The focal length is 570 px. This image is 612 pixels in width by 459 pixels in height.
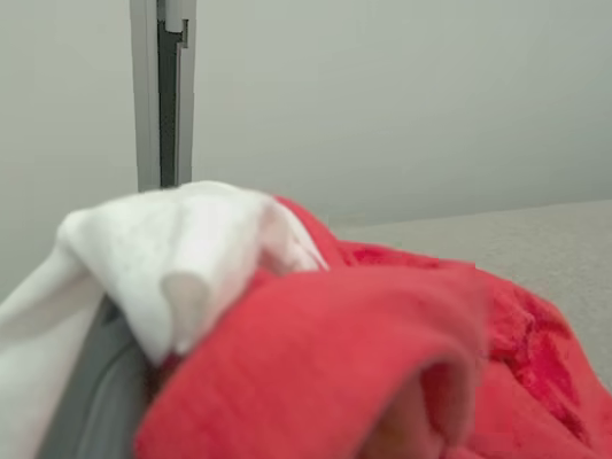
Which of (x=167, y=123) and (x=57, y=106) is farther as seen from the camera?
(x=167, y=123)

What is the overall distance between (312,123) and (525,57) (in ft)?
1.062

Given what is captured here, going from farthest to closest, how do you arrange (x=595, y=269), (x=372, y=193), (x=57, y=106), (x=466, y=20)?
1. (x=372, y=193)
2. (x=466, y=20)
3. (x=57, y=106)
4. (x=595, y=269)

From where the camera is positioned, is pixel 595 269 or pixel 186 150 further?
pixel 186 150

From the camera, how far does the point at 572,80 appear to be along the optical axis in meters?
0.919

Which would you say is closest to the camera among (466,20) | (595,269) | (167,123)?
(595,269)

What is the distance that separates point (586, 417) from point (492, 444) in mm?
73

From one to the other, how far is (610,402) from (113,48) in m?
0.546

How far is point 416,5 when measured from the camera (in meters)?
0.737

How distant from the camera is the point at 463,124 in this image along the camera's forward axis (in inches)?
34.55

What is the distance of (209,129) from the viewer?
70.6 centimetres

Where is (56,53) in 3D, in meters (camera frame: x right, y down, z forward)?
(-0.273, -0.197, 0.574)

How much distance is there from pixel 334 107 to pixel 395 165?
151 mm

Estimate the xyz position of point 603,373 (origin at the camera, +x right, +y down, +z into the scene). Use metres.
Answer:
(0.181, 0.089, 0.395)

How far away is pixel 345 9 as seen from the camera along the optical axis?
69.8 centimetres

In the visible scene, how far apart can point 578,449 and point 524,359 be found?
0.161 ft

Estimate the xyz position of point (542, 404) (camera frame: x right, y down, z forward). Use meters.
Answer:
(0.112, 0.085, 0.305)

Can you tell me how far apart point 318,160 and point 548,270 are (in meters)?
0.374

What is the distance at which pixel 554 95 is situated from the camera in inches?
36.26

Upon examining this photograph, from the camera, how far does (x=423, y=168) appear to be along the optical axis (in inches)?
35.16

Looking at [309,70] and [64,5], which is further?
[309,70]

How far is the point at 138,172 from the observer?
2.280 ft

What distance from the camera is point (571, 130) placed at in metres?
0.977
